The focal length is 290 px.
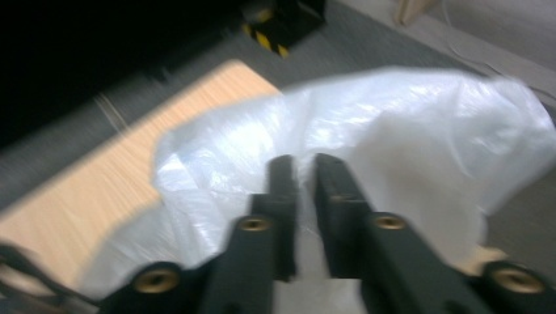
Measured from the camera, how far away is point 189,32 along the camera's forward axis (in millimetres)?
1422

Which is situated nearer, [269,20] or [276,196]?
[276,196]

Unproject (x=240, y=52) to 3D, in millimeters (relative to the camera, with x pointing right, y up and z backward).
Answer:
(-195, 550, -1499)

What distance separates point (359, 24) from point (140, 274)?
5.537ft

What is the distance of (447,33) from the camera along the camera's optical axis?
1420 mm

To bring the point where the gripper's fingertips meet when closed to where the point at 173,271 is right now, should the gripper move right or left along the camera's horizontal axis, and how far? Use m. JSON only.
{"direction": "left", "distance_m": 0.032}

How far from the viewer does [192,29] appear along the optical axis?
1421mm

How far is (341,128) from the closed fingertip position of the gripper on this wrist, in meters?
0.060

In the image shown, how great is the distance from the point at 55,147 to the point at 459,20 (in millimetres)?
2083

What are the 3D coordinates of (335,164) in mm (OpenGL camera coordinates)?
(22, -3, -110)

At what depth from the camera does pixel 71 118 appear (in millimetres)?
1388

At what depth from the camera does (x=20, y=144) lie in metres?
1.312

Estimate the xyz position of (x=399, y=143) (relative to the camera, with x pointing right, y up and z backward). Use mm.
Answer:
(70, 8, -163)

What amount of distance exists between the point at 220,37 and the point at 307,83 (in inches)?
22.80

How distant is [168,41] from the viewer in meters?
1.392

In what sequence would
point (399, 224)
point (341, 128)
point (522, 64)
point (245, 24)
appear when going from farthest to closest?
point (245, 24) → point (522, 64) → point (341, 128) → point (399, 224)

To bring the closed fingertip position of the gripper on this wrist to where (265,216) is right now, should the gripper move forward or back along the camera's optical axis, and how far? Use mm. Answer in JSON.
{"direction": "back", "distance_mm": 35}

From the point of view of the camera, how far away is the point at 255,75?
506 millimetres

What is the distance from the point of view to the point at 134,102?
143.1 cm

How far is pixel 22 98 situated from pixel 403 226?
1588 mm

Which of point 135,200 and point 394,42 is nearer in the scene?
point 135,200

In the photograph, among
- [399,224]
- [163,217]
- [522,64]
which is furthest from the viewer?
[522,64]

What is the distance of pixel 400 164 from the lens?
0.167 meters

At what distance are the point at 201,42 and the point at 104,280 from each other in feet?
4.559

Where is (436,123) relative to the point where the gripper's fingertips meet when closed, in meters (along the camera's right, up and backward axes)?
(0.082, 0.026, -0.050)

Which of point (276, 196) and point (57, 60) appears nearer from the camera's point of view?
point (276, 196)

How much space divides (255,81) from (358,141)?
36.9 centimetres
